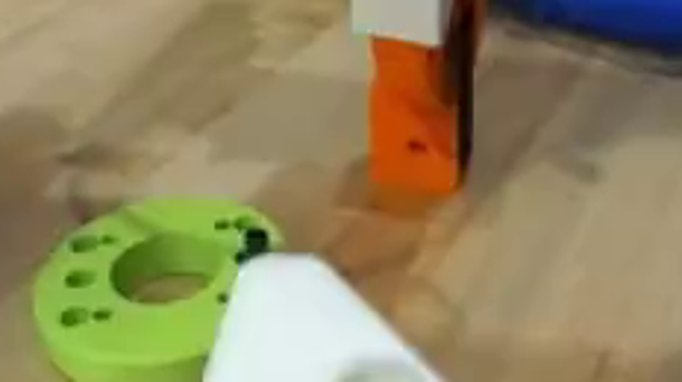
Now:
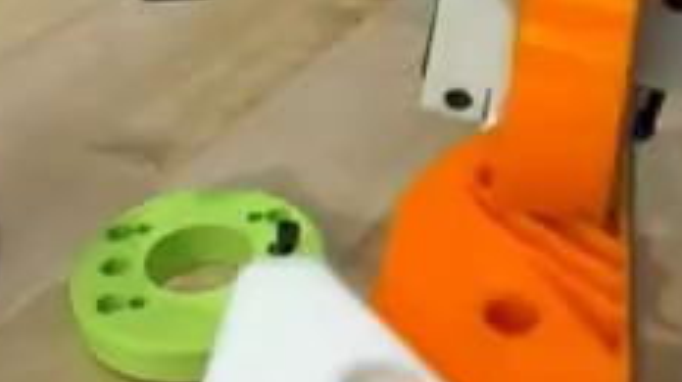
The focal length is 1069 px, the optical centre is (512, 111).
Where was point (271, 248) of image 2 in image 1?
[240, 256]
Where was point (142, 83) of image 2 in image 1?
[106, 91]
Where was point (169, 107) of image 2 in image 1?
[133, 115]
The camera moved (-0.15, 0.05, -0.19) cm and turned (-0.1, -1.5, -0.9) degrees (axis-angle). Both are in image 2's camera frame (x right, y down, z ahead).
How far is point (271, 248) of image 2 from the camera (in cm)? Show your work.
Match in image 1: (240, 256)
Lens distortion: small
Corrected for the turn = (240, 256) rotated by (0.1, 1.5, 0.9) degrees = (267, 249)
Parallax in x = 267 - 271 = -4 px, too small to triangulate
Estimated depth ≈ 39.0 cm
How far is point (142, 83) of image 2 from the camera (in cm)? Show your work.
Match in image 1: (106, 91)
Lens distortion: small
Corrected for the turn = (106, 91) rotated by (0.1, 1.5, 0.9) degrees = (138, 83)
Parallax in x = 138 - 142 = -4 px, too small to triangulate
Estimated depth ≈ 51.5 cm
